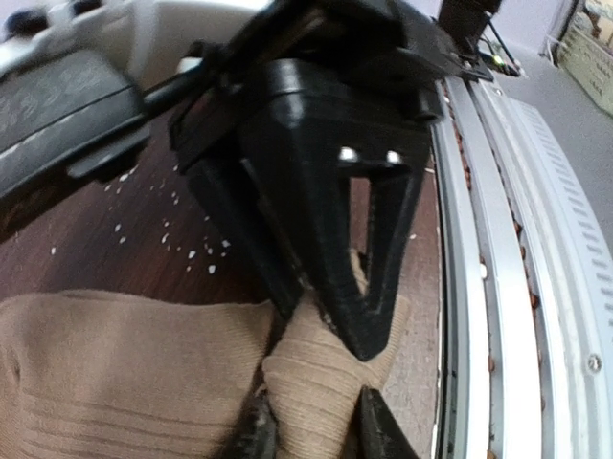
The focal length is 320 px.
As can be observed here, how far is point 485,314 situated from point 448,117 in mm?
173

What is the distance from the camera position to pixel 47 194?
50 mm

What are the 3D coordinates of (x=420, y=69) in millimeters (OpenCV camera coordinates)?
(28, -46, 75)

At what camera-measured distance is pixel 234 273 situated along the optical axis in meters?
0.138

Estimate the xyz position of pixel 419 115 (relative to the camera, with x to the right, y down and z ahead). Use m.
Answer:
(0.033, -0.040, 0.094)

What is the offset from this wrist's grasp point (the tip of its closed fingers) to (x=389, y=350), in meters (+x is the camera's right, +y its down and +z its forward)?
(0.025, -0.013, 0.012)

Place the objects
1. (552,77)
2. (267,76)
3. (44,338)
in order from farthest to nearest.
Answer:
(552,77) > (44,338) > (267,76)

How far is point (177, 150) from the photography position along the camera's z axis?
0.361 feet

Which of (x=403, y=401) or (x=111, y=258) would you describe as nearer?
(x=403, y=401)

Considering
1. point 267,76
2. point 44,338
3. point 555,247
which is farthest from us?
point 555,247

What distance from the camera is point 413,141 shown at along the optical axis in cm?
10.0

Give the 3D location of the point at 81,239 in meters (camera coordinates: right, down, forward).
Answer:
(-0.124, 0.000, 0.141)

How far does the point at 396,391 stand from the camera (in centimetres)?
11.2

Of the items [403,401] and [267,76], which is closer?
[267,76]

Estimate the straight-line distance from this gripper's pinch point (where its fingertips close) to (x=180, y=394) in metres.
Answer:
0.052

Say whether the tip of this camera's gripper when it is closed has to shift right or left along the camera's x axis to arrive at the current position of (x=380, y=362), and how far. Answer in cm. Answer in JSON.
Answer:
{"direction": "right", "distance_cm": 2.1}

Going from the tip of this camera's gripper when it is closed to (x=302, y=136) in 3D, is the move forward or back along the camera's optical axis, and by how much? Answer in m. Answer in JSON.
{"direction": "back", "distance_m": 0.023}

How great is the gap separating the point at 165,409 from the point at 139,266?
0.223 feet

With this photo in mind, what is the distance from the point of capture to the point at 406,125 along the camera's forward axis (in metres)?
0.097

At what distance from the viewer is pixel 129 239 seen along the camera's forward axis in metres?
0.144

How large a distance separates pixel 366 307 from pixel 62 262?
0.151 m

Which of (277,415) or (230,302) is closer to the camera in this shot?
(277,415)

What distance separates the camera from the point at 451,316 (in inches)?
5.37

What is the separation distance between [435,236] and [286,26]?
0.128 metres

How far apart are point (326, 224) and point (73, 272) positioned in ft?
0.443

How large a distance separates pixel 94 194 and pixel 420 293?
18.7cm

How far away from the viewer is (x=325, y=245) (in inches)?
3.16
